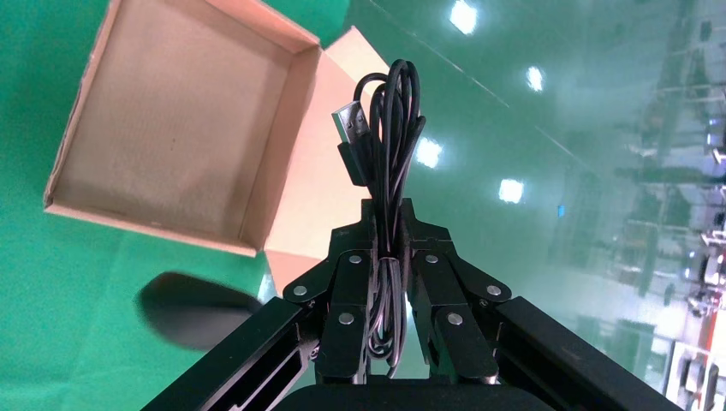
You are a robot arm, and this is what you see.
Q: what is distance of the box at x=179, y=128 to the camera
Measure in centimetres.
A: around 36.5 centimetres
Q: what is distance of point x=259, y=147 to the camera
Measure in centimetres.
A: around 41.7 centimetres
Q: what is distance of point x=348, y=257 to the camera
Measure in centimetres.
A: around 11.5 centimetres
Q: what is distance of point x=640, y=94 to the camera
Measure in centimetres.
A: around 121.0 centimetres
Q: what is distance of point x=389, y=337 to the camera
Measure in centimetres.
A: around 14.7 centimetres
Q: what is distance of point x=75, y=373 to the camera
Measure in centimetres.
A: around 33.3 centimetres
